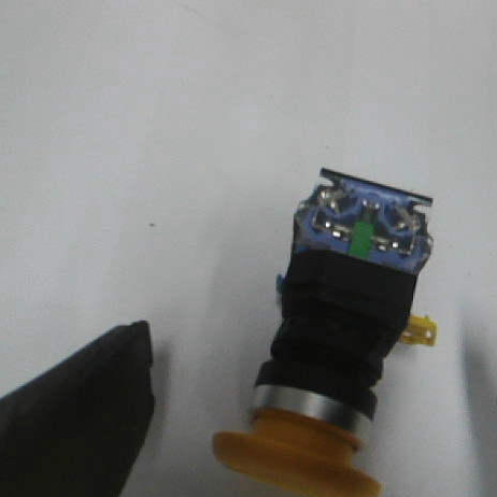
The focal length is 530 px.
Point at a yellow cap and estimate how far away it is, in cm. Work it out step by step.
Pixel: (296, 452)
Opposite edges: (288, 488), (311, 419)
Apparent size = √((311 - 288)² + (488 - 419)²) = 73 px
Actual size ≈ 1.6 cm
Distance from the camera = focal length × actual size / apparent size = 530 × 1.6 / 73 = 11.6 cm
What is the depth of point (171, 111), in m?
0.190
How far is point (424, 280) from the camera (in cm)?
16.7
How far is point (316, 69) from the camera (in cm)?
20.3
